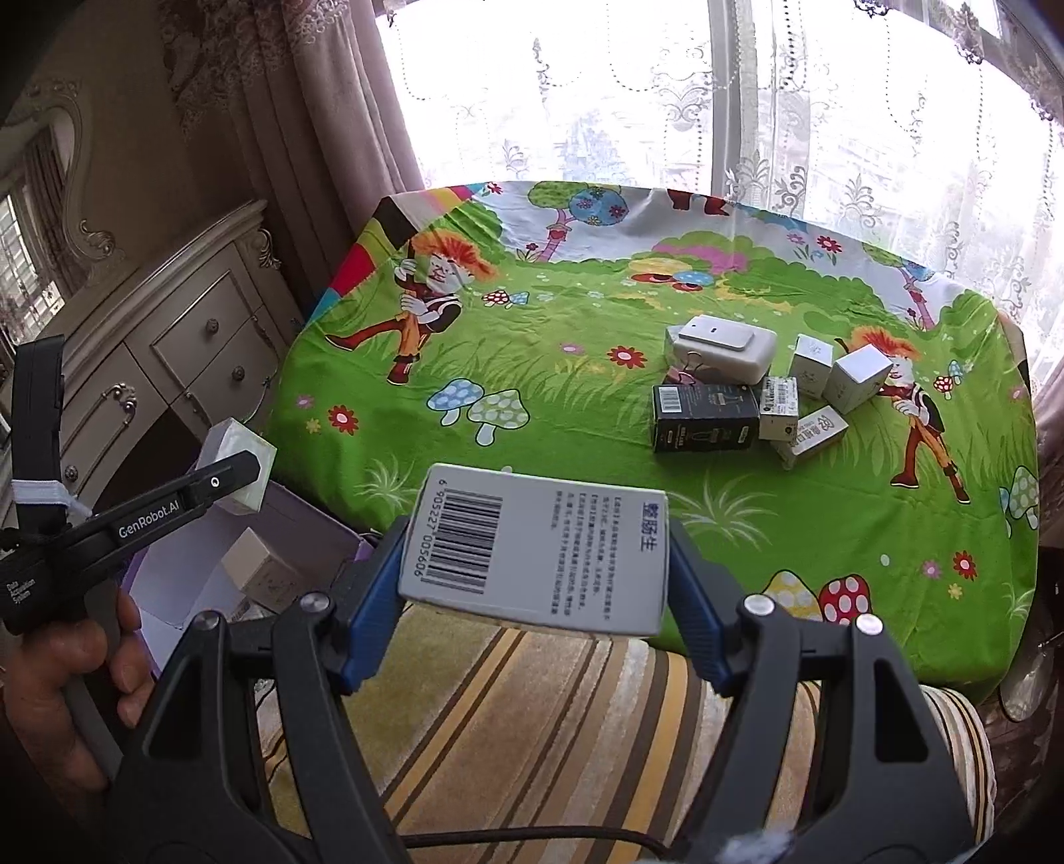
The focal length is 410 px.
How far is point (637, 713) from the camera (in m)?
0.145
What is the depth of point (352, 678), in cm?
5.9
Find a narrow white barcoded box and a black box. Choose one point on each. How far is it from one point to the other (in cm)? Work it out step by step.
Narrow white barcoded box: pixel (810, 364), depth: about 31.6 cm
Black box: pixel (692, 415), depth: about 28.8 cm
Offset in the image plane: about 14.5 cm
Depth offset = 31.6 - 28.8 = 2.8 cm
Total distance = sqrt(offset in the image plane^2 + depth offset^2) = sqrt(14.5^2 + 2.8^2) = 14.8 cm
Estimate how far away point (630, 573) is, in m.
0.091
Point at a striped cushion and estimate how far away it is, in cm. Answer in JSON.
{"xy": [533, 727], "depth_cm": 13.7}
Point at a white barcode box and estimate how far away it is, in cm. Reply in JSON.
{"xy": [497, 544], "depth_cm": 9.7}
